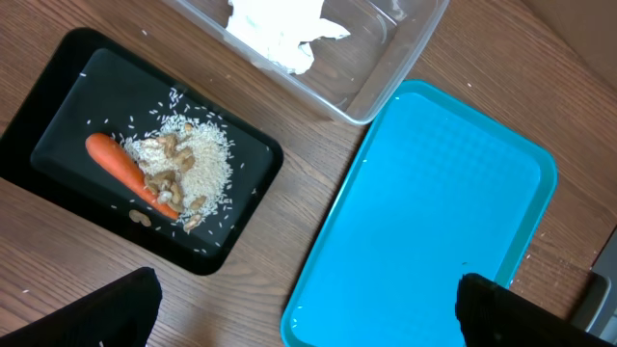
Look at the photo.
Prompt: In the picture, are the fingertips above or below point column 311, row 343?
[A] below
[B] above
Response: [B] above

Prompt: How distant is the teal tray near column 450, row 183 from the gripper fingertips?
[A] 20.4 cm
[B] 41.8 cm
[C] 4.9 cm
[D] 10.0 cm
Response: [B] 41.8 cm

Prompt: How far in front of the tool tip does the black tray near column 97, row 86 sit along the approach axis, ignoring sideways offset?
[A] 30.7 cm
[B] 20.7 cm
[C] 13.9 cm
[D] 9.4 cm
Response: [A] 30.7 cm

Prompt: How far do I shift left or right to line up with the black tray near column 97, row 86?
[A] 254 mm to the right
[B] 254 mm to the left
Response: [B] 254 mm to the left

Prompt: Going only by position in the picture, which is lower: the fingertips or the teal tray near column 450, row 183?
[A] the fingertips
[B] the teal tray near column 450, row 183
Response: [A] the fingertips

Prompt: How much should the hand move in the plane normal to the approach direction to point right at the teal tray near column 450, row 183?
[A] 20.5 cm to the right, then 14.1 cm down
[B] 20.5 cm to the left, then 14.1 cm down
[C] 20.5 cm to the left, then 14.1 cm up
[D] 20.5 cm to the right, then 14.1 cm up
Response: [A] 20.5 cm to the right, then 14.1 cm down

